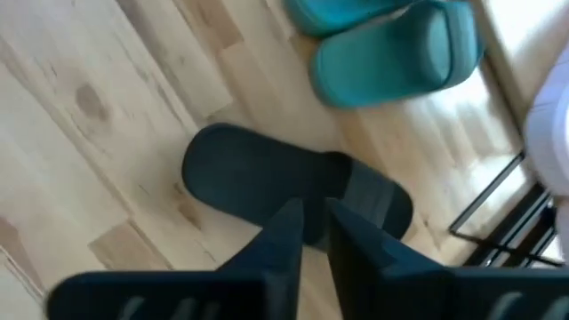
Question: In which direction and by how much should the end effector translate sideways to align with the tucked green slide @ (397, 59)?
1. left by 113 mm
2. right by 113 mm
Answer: 2

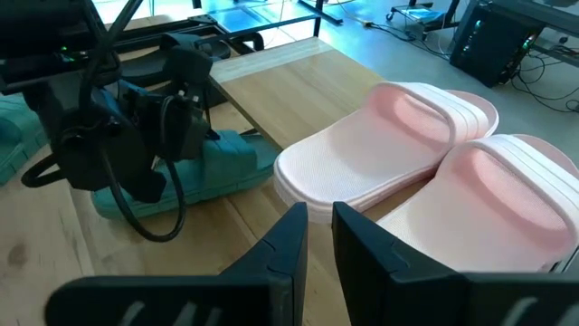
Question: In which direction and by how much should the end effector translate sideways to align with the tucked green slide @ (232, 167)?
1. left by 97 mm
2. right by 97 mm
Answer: 1

